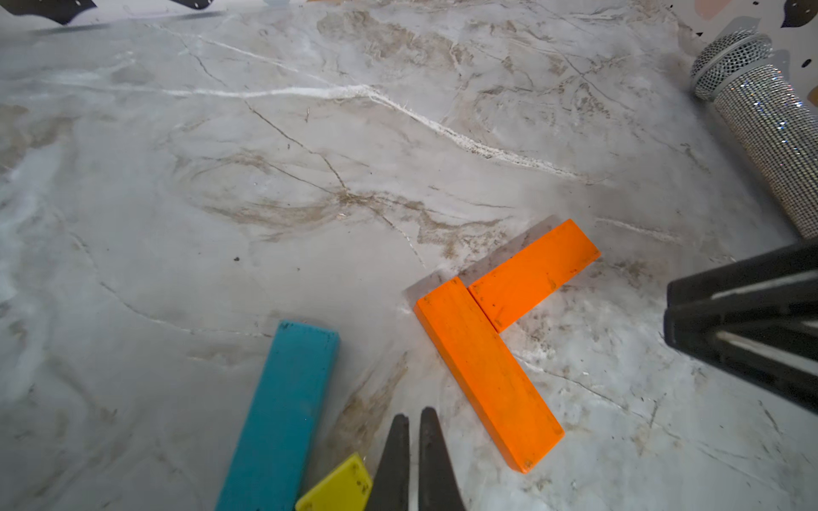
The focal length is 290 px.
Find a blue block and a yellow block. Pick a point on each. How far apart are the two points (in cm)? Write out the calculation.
Blue block: at (262, 483), depth ≈ 11.6 cm
Yellow block: at (342, 490), depth ≈ 11.9 cm
Difference across the image ≈ 3.2 cm
Depth difference = 11.9 - 11.6 = 0.3 cm
Distance = √(difference across the image² + depth difference²) = √(3.2² + 0.3²) = 3.2 cm
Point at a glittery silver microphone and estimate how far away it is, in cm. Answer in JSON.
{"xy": [720, 86], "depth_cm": 25.7}
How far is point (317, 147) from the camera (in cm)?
20.1
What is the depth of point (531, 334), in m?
0.17
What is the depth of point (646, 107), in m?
0.27
